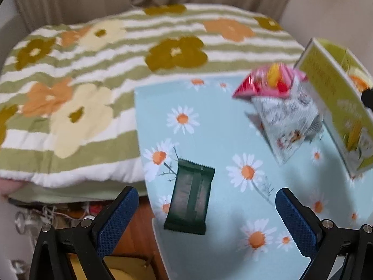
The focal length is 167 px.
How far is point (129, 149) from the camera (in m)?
0.391
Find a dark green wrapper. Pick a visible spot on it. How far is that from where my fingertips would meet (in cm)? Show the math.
Where the fingertips would meet: pixel (207, 185), depth ≈ 13.1 cm
Dark green wrapper: pixel (190, 196), depth ≈ 20.9 cm
Forward = object depth − fingertip depth = 20.9 − 13.1 = 7.8 cm
Right of the fingertips ≈ -2.2 cm
Down from the fingertips ≈ 3.7 cm
Straight-line distance = √(forward² + right² + down²) = √(7.8² + (-2.2)² + 3.7²) = 8.9 cm
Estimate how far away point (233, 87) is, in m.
0.315
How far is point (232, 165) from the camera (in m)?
0.243
